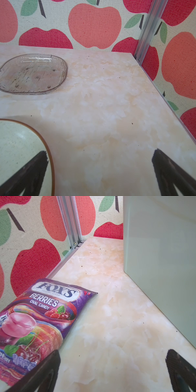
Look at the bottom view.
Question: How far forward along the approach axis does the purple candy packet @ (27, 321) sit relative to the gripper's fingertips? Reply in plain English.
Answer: 6 cm ahead.

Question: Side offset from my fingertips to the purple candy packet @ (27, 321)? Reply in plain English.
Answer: 12 cm left or so.

